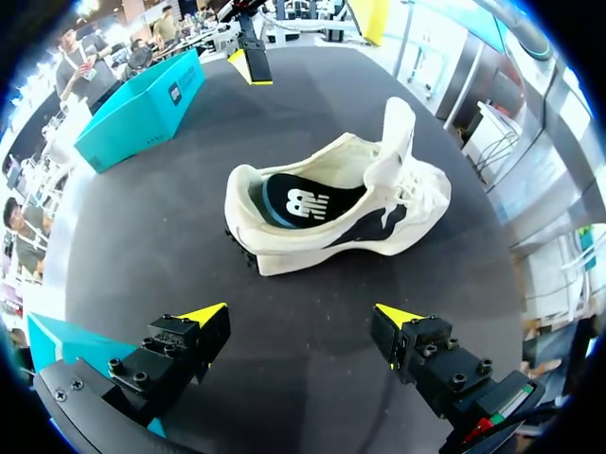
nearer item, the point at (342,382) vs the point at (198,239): point at (342,382)
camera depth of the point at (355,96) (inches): 15
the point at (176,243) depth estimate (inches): 10
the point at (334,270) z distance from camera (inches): 9
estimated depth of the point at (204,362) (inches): 3
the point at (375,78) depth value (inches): 18
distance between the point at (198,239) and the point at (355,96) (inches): 18
